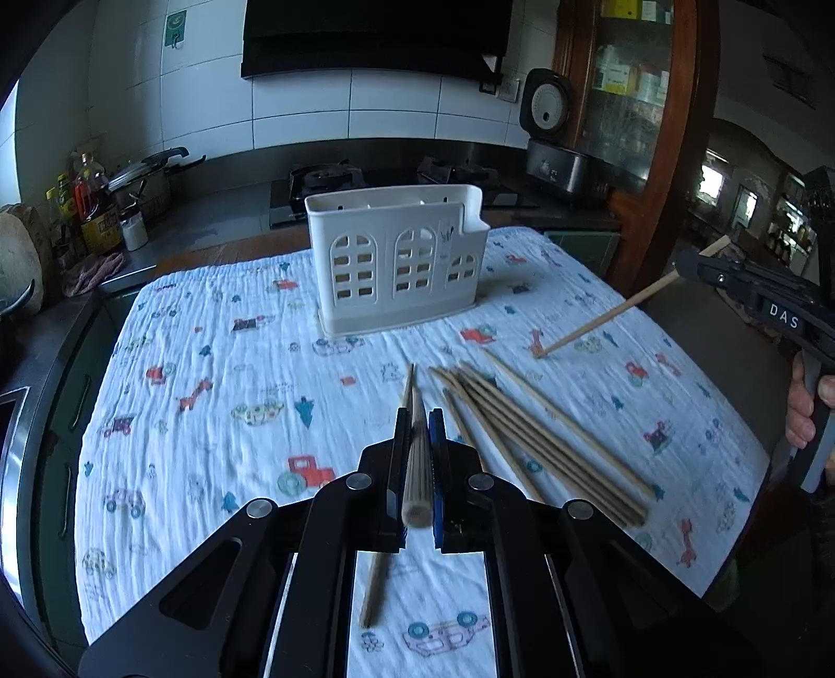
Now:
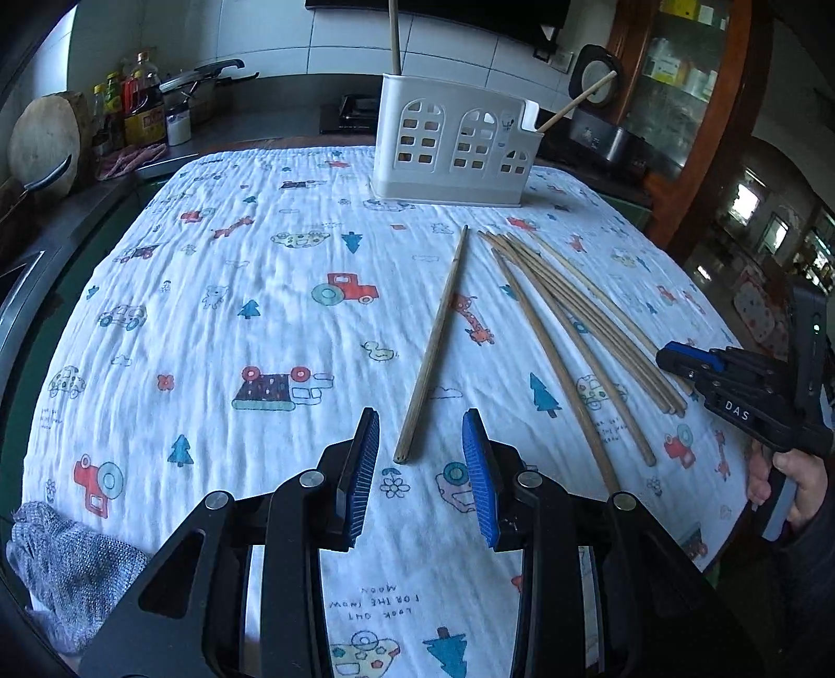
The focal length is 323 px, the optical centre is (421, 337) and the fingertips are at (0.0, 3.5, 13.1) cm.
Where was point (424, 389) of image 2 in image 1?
[383, 570]
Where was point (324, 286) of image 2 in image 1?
[287, 474]
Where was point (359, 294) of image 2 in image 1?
[319, 480]
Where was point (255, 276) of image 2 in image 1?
[226, 462]
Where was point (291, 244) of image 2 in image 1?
[250, 421]
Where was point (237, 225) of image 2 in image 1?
[198, 391]
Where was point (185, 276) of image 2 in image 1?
[165, 462]
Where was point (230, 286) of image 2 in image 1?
[207, 474]
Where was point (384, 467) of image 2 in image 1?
[362, 632]
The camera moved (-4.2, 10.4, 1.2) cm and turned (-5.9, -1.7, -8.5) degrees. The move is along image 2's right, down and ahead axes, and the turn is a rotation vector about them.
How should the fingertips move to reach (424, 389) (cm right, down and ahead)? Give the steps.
Same point in image 1: (383, 570)
Lens distortion: too large to triangulate
Estimated depth ≈ 17.7 cm
Right of the camera = (x - centre x) * depth / focal length = (424 - 421) * 17.7 / 323 = 0.2 cm
Down from the camera = (y - centre y) * depth / focal length = (389 - 337) * 17.7 / 323 = 2.8 cm
From the fingertips = (right, down, depth) - fingertips = (0.2, 2.8, 17.7) - (0.0, 3.5, 13.1) = (0.2, -0.7, 4.6) cm
If I closed now, would that point be between the fingertips? no
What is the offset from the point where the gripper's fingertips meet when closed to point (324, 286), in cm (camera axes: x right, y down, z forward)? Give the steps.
Same point in image 1: (287, 474)
Lens distortion: too large to triangulate
Estimated depth ≈ 22.2 cm
Right of the camera ≈ -6.9 cm
Down from the camera ≈ -3.6 cm
From the fingertips = (right, down, depth) - fingertips = (-6.9, -3.6, 22.2) - (0.0, 3.5, 13.1) = (-6.9, -7.1, 9.1) cm
If I closed now, would that point be between the fingertips? no
